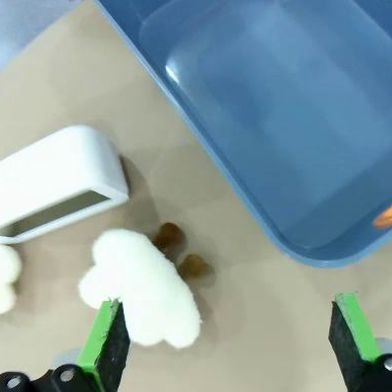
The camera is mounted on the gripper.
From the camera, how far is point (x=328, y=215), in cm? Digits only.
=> 27.1
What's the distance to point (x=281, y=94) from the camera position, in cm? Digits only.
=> 29.0
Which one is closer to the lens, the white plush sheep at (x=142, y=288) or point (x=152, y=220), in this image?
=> white plush sheep at (x=142, y=288)
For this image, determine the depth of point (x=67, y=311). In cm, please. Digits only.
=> 30.9
